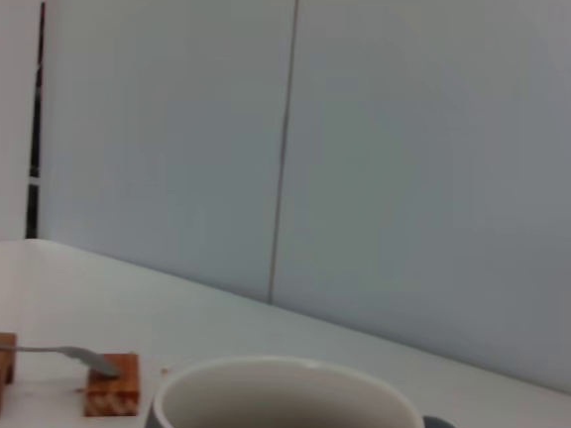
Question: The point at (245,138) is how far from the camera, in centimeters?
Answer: approx. 66.6 centimeters

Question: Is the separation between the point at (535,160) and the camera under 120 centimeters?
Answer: yep

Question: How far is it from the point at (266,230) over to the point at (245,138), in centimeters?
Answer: approx. 10.5 centimeters

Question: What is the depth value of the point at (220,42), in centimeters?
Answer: approx. 68.2 centimeters

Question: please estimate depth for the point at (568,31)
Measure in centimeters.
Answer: approx. 47.8 centimeters

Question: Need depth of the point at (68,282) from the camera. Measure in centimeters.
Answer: approx. 64.8 centimeters

